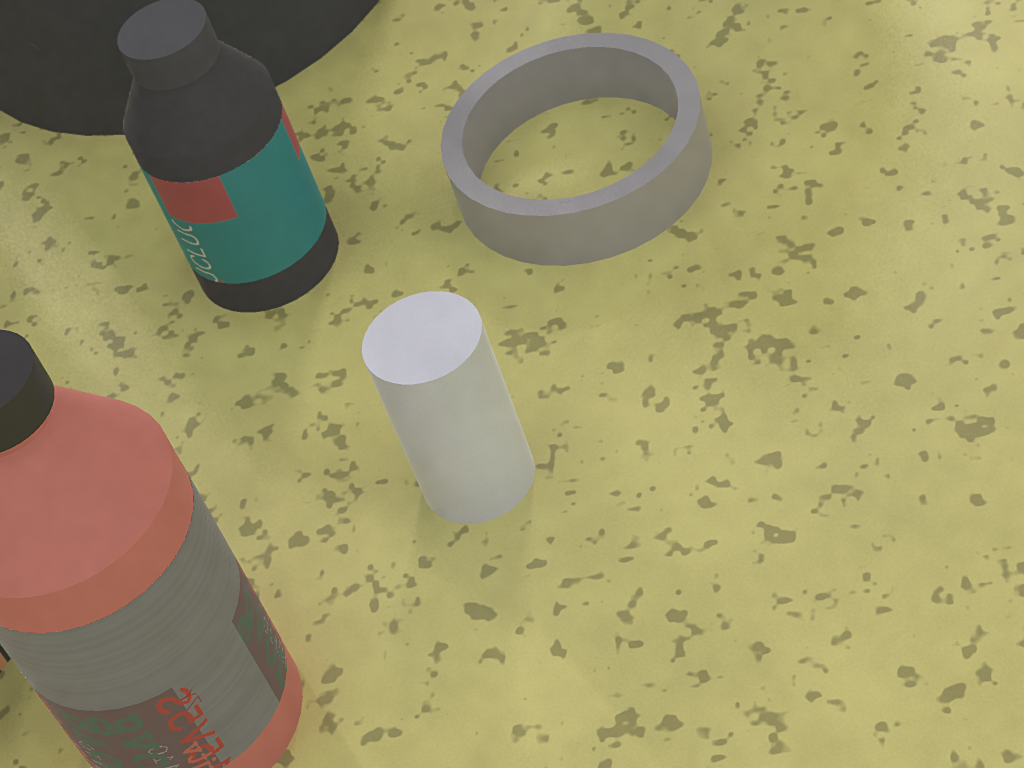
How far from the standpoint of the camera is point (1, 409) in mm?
515

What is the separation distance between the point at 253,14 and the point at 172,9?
11.2 centimetres

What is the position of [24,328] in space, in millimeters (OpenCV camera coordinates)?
(-175, -20, 770)

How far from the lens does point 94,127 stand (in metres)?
0.830

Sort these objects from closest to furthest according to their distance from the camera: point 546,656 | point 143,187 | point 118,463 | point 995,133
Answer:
point 118,463 → point 546,656 → point 995,133 → point 143,187

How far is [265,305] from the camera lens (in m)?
0.743

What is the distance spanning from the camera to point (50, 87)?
2.685ft

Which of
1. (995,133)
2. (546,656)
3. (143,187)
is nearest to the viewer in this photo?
(546,656)

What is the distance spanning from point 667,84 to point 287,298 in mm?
151

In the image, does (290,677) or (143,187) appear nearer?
(290,677)

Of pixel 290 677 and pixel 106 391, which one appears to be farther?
pixel 106 391

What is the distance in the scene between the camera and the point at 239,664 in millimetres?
591

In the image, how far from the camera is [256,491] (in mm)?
691

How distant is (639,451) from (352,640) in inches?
4.16

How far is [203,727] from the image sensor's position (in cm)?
59.0

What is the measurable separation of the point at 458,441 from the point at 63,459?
0.138 m

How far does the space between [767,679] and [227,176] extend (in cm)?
24.5

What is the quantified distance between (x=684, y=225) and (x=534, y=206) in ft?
0.171

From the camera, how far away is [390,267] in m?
0.744

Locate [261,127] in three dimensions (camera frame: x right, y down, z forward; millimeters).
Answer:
(-82, -84, 699)

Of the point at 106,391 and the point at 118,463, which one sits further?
the point at 106,391

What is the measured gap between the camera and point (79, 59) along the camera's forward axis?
2.628 feet

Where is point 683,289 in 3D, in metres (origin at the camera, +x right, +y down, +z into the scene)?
(0.056, -0.031, 0.703)
